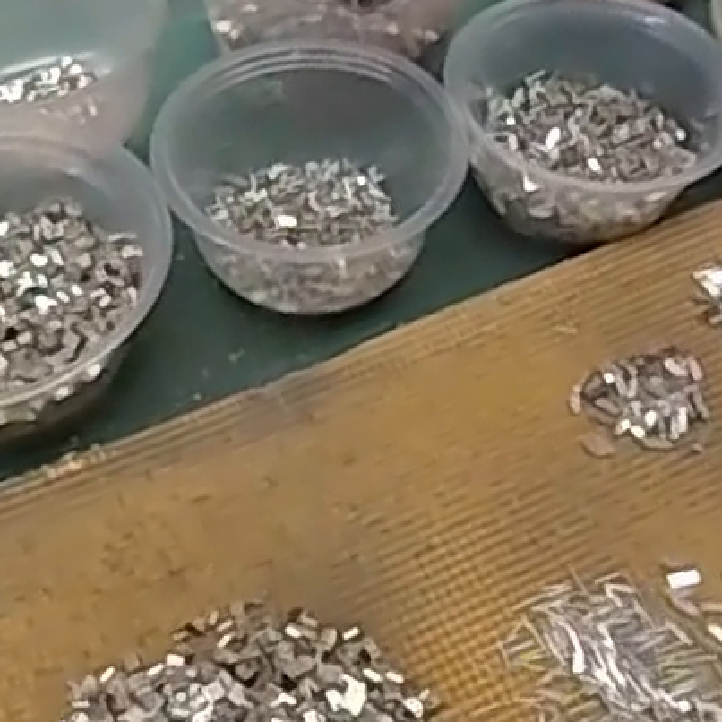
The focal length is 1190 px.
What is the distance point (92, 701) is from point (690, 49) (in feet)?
1.11

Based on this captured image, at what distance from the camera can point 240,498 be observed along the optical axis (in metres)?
0.41

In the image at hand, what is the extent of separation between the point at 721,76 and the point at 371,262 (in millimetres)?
157

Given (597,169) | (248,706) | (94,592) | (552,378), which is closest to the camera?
(248,706)

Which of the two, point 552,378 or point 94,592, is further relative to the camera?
point 552,378

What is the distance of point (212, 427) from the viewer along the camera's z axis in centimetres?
42.6

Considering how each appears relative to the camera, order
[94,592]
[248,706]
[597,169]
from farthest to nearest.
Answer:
[597,169] > [94,592] > [248,706]

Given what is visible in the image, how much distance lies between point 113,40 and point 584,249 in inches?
9.70

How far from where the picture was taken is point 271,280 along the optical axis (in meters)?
0.46

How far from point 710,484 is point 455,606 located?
10.1 centimetres

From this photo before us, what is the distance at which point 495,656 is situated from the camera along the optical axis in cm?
37.7

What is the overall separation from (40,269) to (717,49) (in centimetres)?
27.9

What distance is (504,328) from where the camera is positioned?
456mm

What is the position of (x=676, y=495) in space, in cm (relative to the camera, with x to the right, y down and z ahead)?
(10.7, 4.6, 41.5)

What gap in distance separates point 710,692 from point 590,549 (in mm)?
58

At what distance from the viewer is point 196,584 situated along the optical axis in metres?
0.39

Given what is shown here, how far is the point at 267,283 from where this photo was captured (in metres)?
0.46

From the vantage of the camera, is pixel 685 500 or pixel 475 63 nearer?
pixel 685 500

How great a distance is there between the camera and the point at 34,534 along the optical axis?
1.306 ft

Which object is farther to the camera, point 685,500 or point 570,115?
point 570,115

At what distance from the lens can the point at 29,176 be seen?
47.8cm

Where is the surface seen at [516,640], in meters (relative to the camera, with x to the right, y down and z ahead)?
(0.049, 0.088, 0.381)

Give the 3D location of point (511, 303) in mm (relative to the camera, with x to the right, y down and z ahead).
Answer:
(58, -22, 463)
